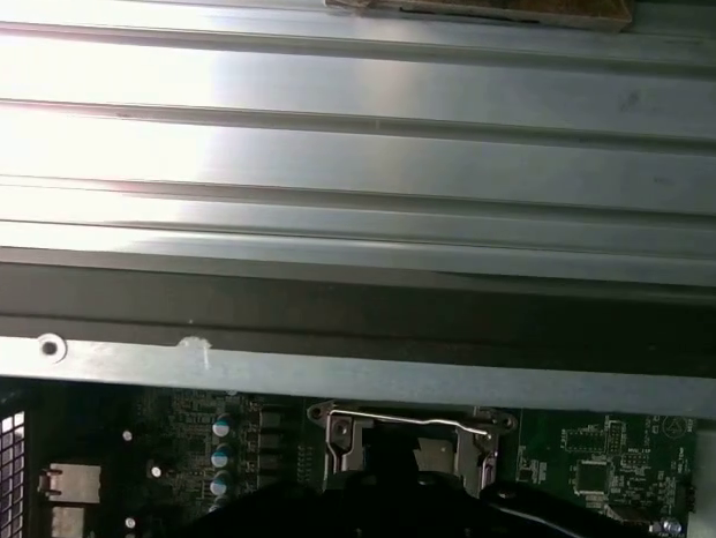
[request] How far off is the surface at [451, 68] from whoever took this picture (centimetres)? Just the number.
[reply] 24.6
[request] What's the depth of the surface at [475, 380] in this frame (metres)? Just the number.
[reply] 0.073
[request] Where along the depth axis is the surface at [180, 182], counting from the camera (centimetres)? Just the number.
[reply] 24.9
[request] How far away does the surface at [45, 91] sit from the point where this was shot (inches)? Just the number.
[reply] 9.5
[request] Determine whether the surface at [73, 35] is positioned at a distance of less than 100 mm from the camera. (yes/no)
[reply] no
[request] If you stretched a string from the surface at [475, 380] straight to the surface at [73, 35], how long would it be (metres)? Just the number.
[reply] 0.277
